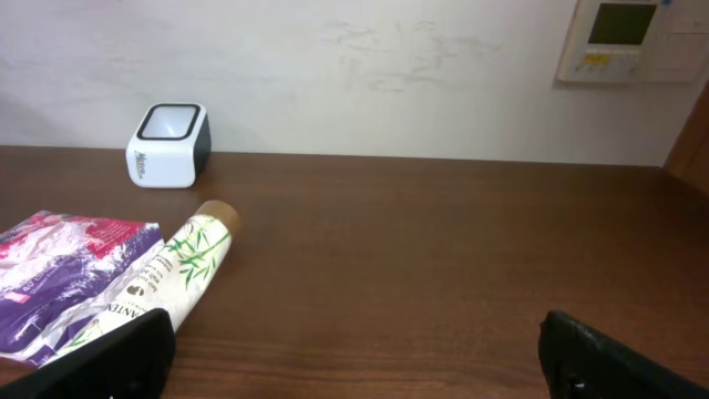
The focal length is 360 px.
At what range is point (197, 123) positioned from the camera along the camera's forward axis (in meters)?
0.519

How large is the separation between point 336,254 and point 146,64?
437mm

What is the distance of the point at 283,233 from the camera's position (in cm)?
42.0

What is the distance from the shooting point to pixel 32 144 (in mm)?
621

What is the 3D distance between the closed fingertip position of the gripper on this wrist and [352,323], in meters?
0.225

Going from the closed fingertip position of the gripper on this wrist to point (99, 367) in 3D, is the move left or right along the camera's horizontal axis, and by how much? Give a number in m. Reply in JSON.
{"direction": "left", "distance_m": 0.049}

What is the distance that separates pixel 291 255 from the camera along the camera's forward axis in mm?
385

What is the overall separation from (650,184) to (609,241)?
0.234 m

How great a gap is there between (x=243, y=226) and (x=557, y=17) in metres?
0.533

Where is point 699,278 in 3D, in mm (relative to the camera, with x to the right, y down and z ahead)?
(369, 85, 377)

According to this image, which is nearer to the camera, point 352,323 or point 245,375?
point 245,375

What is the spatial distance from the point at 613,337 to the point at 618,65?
1.469ft

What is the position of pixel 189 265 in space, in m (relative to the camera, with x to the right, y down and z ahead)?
(-0.141, 0.059, 0.313)

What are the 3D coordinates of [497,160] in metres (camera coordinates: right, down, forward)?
(0.260, -0.067, 0.636)

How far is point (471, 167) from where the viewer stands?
603 millimetres

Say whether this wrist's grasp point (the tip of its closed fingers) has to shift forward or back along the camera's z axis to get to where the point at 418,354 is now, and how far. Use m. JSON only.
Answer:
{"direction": "forward", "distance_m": 0.189}

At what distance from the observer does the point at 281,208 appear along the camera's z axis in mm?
467

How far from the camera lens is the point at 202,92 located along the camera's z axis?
1.892ft

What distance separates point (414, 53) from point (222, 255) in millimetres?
407

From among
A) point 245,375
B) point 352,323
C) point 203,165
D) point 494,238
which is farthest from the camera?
point 203,165

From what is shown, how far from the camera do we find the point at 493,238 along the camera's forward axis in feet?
1.400

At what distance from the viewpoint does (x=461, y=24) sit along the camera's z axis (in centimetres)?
52.8

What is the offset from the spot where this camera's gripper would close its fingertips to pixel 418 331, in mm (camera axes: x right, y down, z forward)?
(57, 78, 207)

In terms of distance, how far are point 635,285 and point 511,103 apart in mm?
331

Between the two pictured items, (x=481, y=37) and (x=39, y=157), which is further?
(x=39, y=157)

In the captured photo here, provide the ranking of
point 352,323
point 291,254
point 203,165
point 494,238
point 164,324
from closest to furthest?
1. point 164,324
2. point 352,323
3. point 291,254
4. point 494,238
5. point 203,165
